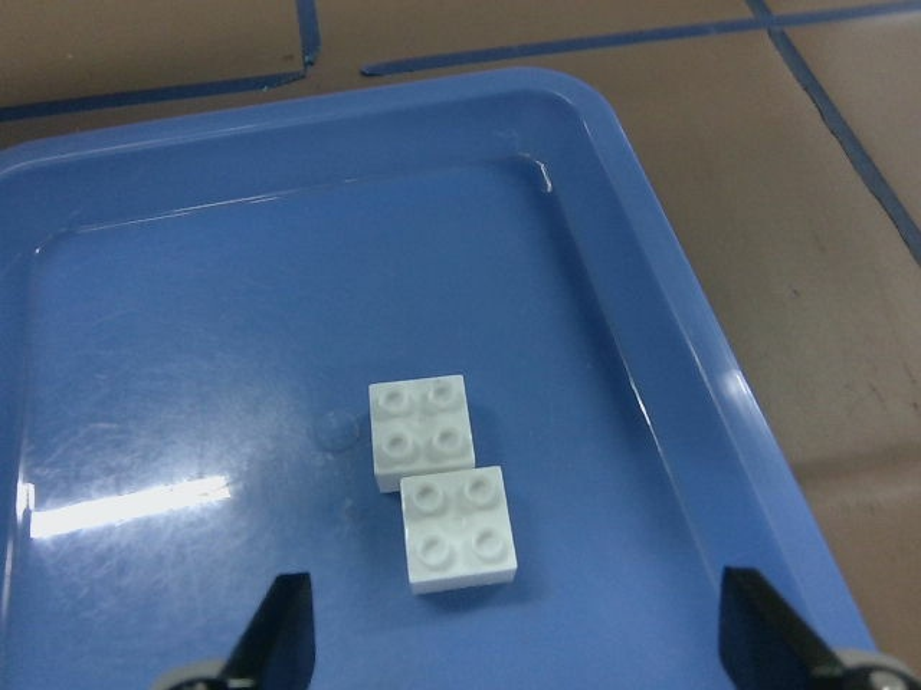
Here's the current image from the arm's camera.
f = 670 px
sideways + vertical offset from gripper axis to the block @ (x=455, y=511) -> 0.015 m to the left, 0.004 m up.
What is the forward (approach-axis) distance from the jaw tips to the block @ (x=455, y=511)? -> 0.041 m.
